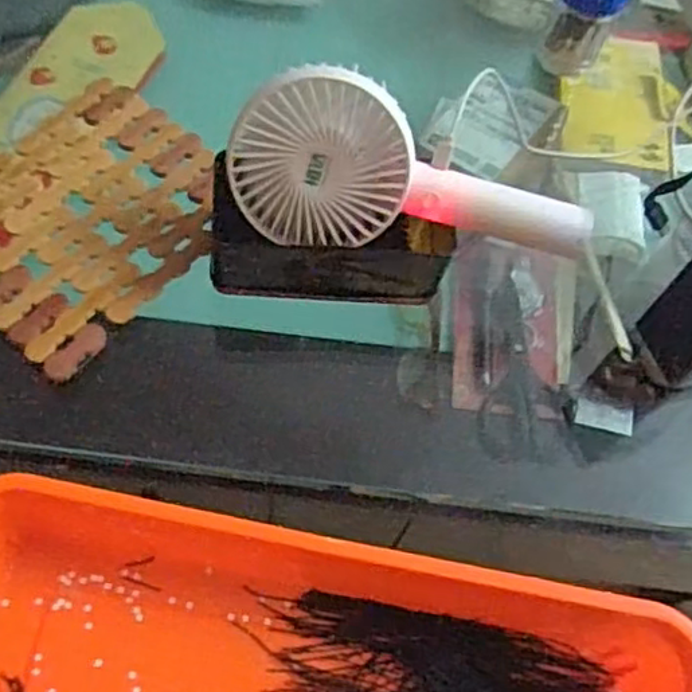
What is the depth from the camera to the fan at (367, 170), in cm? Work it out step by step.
Edge pixels: (233, 197), (588, 210)
Actual span parallel to the image plane ~ 20.0 cm
Span in the image = sqrt((588 - 233)**2 + (210 - 197)**2) = 355 px
Focal length ~ 800 px
Depth = focal length * actual span / span in the image = 800 * 20.0 / 355 = 45.1 cm
